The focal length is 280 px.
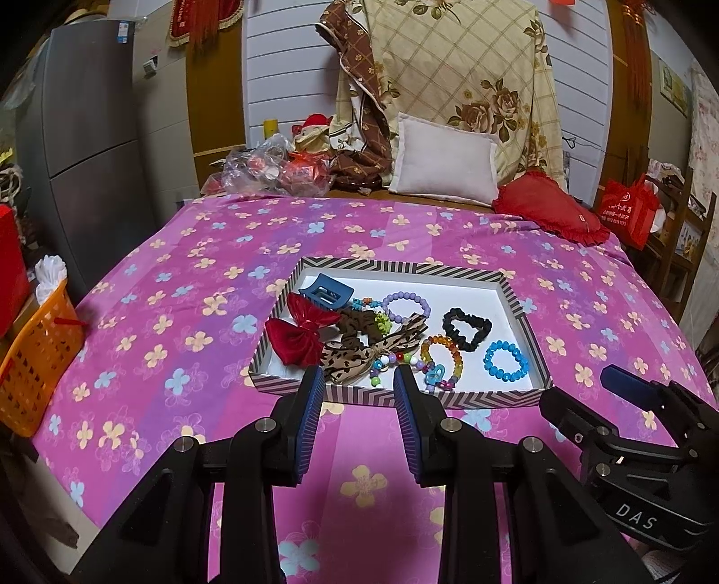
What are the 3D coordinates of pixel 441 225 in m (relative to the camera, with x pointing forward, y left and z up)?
(0.612, -0.190, 0.180)

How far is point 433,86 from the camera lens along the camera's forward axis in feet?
2.61

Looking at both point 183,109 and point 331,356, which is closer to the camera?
point 331,356

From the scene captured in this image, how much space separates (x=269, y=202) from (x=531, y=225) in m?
0.77

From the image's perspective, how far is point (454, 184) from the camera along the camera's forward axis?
34.37 inches

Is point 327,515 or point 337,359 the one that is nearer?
point 327,515

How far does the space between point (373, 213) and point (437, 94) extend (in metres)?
0.66

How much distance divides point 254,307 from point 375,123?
0.85 meters

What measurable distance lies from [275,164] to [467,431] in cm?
104.6

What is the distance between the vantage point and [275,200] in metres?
0.77

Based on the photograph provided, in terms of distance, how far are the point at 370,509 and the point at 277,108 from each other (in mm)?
1371

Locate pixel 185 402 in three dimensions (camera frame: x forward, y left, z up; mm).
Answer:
(261, 204, -117)

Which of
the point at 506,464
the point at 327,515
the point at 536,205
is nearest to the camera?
the point at 506,464

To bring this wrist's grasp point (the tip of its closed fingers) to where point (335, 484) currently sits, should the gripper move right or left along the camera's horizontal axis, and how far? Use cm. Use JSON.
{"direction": "left", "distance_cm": 2.2}

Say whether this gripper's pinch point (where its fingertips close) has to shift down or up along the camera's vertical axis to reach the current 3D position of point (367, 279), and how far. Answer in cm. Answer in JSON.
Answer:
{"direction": "up", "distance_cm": 7.1}

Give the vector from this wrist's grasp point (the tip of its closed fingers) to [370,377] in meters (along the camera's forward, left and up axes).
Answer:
(0.168, -0.012, -0.049)

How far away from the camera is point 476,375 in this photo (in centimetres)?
30.1

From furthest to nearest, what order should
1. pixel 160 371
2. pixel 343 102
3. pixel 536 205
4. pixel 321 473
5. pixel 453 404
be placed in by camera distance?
pixel 343 102, pixel 536 205, pixel 160 371, pixel 453 404, pixel 321 473

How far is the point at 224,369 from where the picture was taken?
0.995 feet

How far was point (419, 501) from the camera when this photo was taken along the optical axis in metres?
0.20

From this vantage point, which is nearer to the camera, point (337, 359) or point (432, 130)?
point (337, 359)

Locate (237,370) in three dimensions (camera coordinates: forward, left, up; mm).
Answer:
(305, 149, -83)

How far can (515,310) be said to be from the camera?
1.167 feet

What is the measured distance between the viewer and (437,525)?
174 mm

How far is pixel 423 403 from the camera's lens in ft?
0.30

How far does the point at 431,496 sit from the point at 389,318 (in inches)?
9.15

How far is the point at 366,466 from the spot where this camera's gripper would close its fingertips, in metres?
0.15
